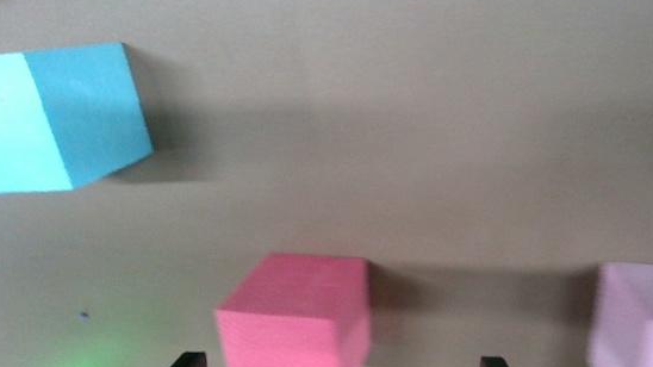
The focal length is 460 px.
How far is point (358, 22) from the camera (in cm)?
21.1
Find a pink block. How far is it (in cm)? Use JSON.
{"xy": [293, 324], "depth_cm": 20.6}
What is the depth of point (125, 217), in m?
0.283
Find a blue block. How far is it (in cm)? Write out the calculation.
Position in the image: (66, 119)
Endpoints: (57, 49), (72, 187)
Apparent span = sqrt((72 - 57)^2 + (187 - 49)^2) = 139 px
True span: about 6.1 cm
Depth = focal length * true span / apparent span = 460 * 6.1 / 139 = 20.2 cm
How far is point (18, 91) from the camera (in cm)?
19.4
